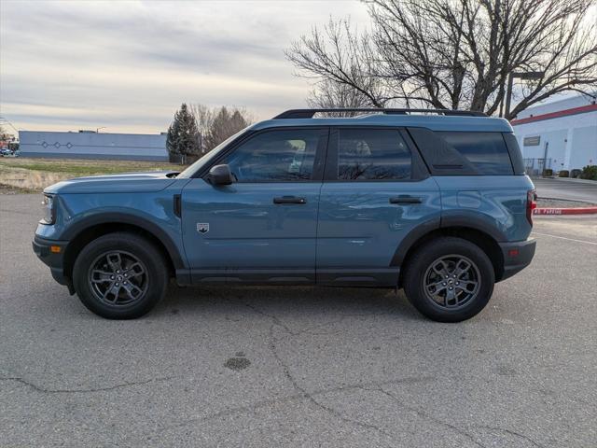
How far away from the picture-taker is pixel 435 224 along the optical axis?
4066 millimetres

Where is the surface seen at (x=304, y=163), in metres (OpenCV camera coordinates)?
(0.06, -0.57, 4.12)

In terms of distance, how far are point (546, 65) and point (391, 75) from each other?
14.4 feet

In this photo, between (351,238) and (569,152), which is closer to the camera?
(351,238)

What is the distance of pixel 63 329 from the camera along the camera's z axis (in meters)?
3.92

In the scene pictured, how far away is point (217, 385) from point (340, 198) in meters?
1.90

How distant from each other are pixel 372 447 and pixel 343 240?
6.45 ft

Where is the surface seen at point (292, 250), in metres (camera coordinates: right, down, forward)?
(-0.06, 0.25, 4.05)

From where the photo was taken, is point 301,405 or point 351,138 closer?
point 301,405

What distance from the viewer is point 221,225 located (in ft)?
13.1

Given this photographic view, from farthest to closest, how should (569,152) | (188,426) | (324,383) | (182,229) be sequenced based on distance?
1. (569,152)
2. (182,229)
3. (324,383)
4. (188,426)

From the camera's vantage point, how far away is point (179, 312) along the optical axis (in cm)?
438

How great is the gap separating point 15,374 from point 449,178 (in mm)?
3868

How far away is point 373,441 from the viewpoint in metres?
2.46

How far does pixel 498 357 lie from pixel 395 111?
8.14 feet

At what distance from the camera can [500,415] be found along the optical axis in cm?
272

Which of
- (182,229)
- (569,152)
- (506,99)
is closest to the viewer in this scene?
(182,229)

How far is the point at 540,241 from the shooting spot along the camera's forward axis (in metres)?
8.43

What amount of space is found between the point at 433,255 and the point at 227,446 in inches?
101

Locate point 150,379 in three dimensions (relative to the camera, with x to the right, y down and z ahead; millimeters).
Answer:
(-1044, 1096, 3094)

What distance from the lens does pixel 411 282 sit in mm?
4137

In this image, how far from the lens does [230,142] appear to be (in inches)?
163

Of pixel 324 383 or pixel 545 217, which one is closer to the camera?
pixel 324 383
